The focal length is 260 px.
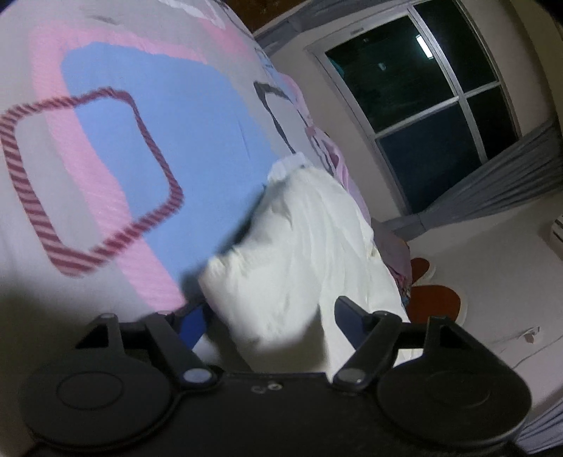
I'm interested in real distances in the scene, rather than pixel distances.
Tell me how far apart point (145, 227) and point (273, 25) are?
1952mm

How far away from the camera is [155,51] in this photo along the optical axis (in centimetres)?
16.6

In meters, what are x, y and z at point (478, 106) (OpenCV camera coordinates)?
(1.654, -1.103, 1.442)

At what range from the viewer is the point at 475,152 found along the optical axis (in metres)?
1.633

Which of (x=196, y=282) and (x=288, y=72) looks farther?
(x=288, y=72)

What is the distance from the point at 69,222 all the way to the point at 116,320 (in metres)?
0.044

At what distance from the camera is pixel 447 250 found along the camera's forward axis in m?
2.013

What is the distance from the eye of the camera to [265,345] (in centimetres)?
12.6

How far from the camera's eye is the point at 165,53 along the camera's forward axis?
0.177 m

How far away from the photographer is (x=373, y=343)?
77 millimetres

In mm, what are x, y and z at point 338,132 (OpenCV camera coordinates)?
(464, -813, 1811)

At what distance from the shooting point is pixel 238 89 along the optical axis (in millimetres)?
298

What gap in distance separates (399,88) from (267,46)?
1.027m

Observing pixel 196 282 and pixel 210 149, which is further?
pixel 210 149

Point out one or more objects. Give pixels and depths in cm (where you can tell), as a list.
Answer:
- dark window [422,88]
- bed cover [147,133]: 13.5 cm
- white puffy quilted jacket [302,246]

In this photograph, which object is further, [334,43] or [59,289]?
[334,43]

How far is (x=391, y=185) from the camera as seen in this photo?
194.9 cm

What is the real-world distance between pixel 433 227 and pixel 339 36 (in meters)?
1.726
